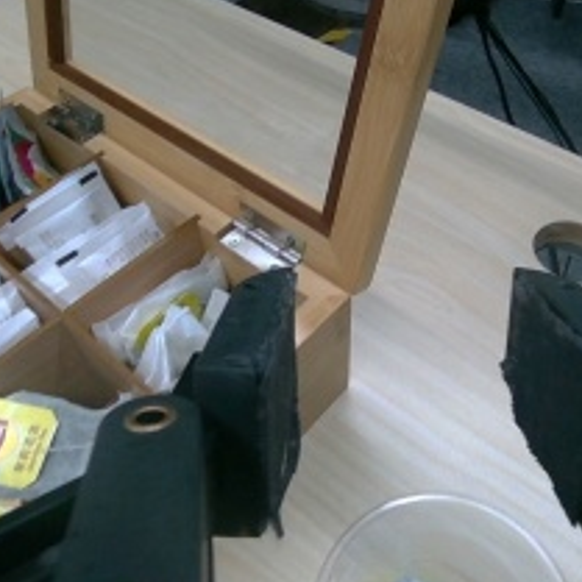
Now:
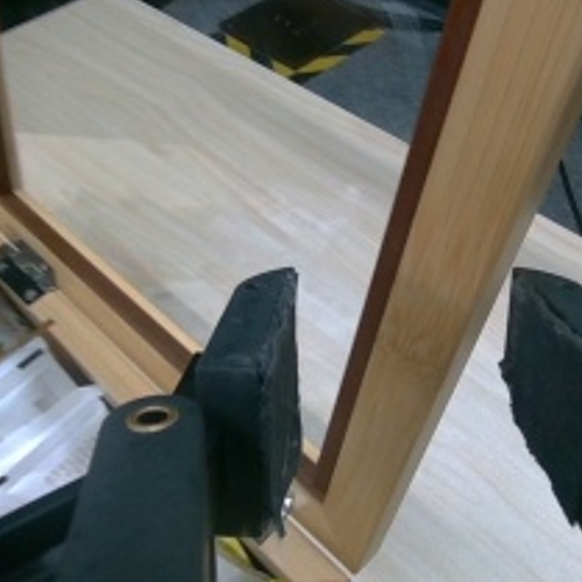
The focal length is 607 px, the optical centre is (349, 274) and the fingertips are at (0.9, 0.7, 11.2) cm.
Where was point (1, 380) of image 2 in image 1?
[65, 191]
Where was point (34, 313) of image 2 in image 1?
[88, 148]
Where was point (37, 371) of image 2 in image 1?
[92, 190]
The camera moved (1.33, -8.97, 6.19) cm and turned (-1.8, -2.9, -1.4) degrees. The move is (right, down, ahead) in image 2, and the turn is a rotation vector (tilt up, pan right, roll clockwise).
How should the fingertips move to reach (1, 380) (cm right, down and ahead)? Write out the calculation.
In image 1: (65, 191)
Lens distortion: small
Without the rotation = (65, 191) rotated by (1.8, 2.9, 1.4) degrees = (103, 167)
Disparity in y = 167 - 380 = -213 px
Pixels from centre = 167 - 274 = -107 px
Depth = (focal length · move down - pixels from centre · move ahead) / disparity = (607 · (-8.97) - (-107) · 6.19) / (-213) = (-5444.79 - (-662.33)) / (-213) = -4782.46 / (-213) = 22.5 cm
Right of the camera ≈ -13.1 cm
Down from the camera ≈ 3.9 cm
From the fingertips = (right, down, depth) - fingertips = (-13.1, 3.9, 22.5) - (0.9, 0.7, 11.2) = (-14.0, 3.2, 11.3) cm
Would closing now pinch that exact spot? no
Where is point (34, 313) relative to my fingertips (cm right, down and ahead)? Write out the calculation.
In image 1: (88, 148)
Lens distortion: small
Without the rotation = (88, 148) rotated by (1.8, 2.9, 1.4) degrees = (125, 125)
Disparity in y = 125 - 313 = -188 px
Pixels from centre = 125 - 274 = -149 px
Depth = (focal length · move down - pixels from centre · move ahead) / disparity = (607 · (-8.97) - (-149) · 6.19) / (-188) = (-5444.79 - (-922.31)) / (-188) = -4522.48 / (-188) = 24.1 cm
Right of the camera = (x - centre x) · depth / focal length = (34 - 349) · 24.1 / 607 = -12.5 cm
Down from the camera = (y - centre y) · depth / focal length = (313 - 274) · 24.1 / 607 = 1.5 cm
From the fingertips = (right, down, depth) - fingertips = (-12.5, 1.5, 24.1) - (0.9, 0.7, 11.2) = (-13.4, 0.8, 12.9) cm
Would closing now pinch that exact spot? no
